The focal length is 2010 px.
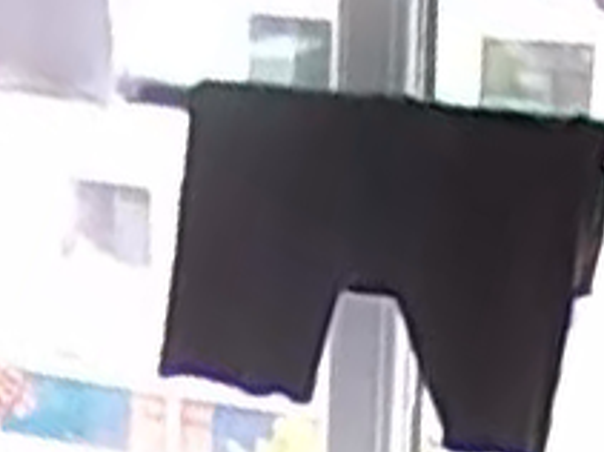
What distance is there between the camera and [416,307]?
1.648 m

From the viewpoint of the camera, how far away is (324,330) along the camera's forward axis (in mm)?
1717

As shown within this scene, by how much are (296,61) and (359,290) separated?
21.2 cm

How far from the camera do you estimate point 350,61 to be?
1.598 meters

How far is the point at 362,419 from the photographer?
5.672 feet

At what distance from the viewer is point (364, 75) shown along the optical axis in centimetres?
160.2

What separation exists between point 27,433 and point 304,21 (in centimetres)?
51.8

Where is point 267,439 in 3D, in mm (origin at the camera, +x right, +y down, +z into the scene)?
(-30, 187, 1763)

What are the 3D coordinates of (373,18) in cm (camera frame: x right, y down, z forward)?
(5.5, -16.0, 154.6)

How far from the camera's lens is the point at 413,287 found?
165.4 cm

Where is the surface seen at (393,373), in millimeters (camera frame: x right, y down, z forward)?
(77, 124, 1681)

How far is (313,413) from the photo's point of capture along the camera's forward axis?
1.720 m

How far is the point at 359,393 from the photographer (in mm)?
1709

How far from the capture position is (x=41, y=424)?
1852mm

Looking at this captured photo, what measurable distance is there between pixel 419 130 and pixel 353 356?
225mm

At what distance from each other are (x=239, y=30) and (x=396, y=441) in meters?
0.404
